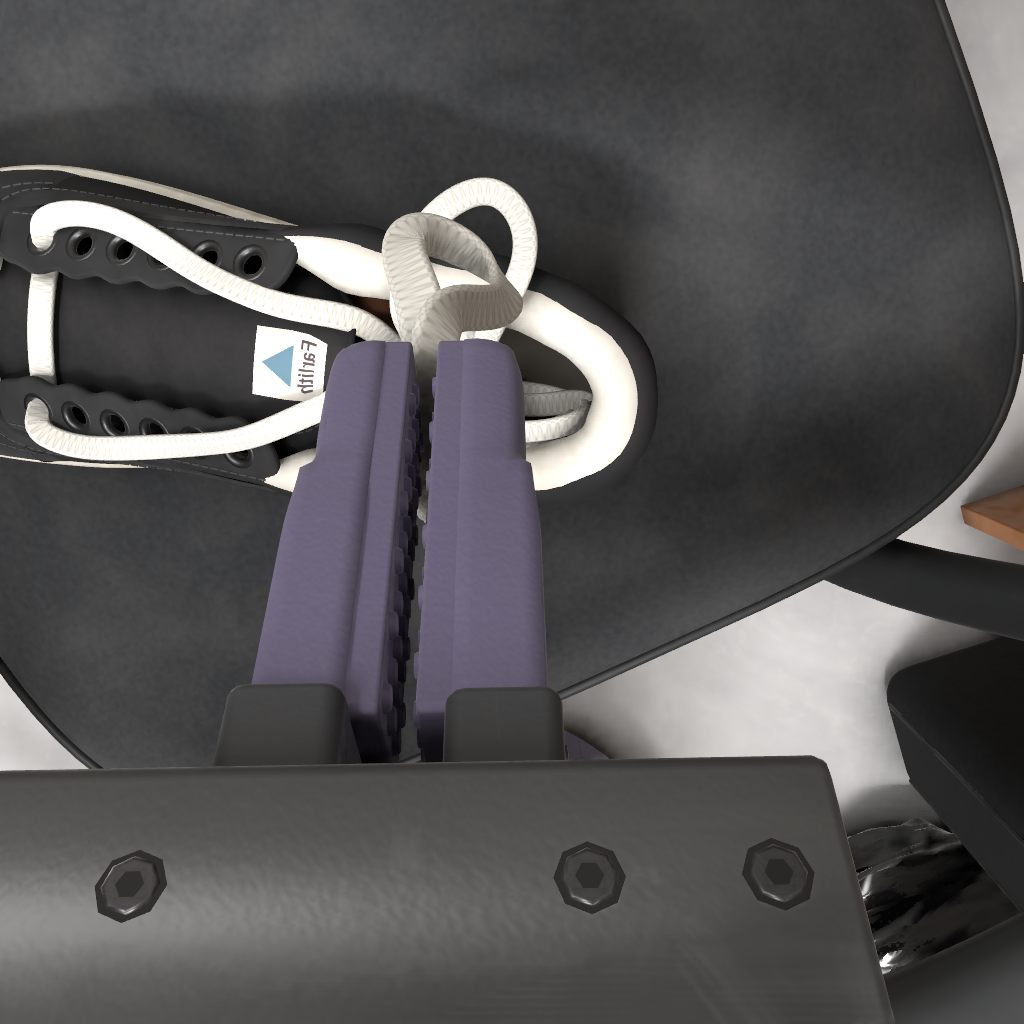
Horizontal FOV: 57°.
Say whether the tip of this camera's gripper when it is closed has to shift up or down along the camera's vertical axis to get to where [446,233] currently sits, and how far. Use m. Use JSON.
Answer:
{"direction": "up", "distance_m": 0.033}

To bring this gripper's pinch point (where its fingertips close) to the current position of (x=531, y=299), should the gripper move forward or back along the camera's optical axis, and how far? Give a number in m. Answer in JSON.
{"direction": "forward", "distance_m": 0.133}

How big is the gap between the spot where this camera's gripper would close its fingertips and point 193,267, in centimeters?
15.9

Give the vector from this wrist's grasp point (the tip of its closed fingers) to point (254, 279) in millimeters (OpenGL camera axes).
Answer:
(-59, 47, -128)

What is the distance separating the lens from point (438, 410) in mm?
113

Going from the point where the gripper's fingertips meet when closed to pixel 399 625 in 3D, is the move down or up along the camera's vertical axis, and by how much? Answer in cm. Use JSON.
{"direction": "down", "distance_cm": 2.9}

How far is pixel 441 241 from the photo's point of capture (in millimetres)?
169

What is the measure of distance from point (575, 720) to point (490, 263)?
0.746 m

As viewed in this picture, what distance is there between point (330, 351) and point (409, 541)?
160 millimetres

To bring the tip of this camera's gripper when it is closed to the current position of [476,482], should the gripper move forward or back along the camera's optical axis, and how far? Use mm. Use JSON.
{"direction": "back", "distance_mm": 25}

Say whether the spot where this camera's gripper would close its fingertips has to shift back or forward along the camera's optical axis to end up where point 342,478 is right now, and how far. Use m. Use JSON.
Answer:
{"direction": "back", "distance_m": 0.024}

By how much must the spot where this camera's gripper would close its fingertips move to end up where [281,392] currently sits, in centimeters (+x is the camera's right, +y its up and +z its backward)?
(-5.4, 1.7, -13.7)

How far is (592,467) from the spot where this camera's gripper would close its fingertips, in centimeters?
13.8

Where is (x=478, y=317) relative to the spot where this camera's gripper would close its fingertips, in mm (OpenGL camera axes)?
(6, 14, -21)

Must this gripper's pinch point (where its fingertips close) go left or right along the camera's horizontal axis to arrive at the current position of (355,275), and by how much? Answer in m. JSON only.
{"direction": "left", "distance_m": 0.031}

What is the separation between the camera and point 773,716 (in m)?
0.874

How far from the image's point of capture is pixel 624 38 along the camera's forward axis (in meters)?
0.327

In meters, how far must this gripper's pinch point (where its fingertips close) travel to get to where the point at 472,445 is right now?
0.024

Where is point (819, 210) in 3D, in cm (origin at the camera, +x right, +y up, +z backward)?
(11.1, 10.9, -33.9)

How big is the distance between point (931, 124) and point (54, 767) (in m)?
0.880
